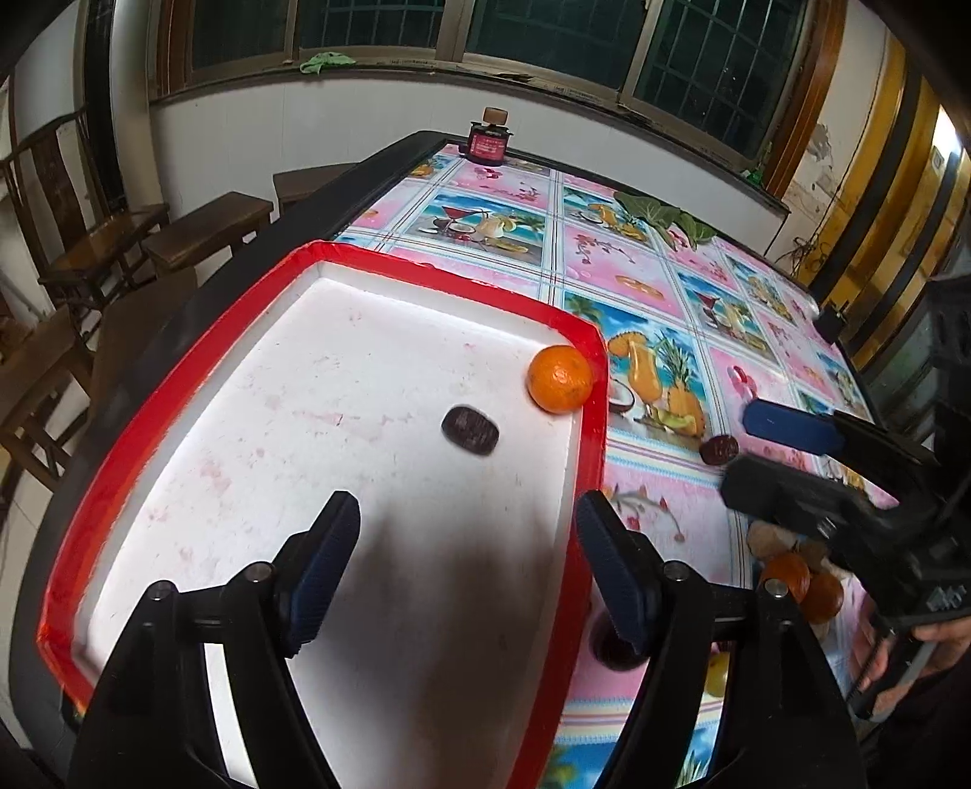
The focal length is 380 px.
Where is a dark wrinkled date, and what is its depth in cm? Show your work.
Location: (471, 430)
Opposite edges: (446, 414), (495, 446)
Size in the image = √((495 - 446)² + (446 - 414)²) = 59 px
Actual size ≈ 2.7 cm
Depth = focal length · actual size / size in the image = 380 · 2.7 / 59 = 17.4 cm
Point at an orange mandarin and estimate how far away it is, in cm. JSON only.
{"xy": [559, 378], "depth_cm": 18.5}
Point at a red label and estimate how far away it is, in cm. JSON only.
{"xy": [488, 141], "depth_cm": 44.2}
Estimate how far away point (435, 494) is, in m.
0.16
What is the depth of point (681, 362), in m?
0.27
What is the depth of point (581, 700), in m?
0.12
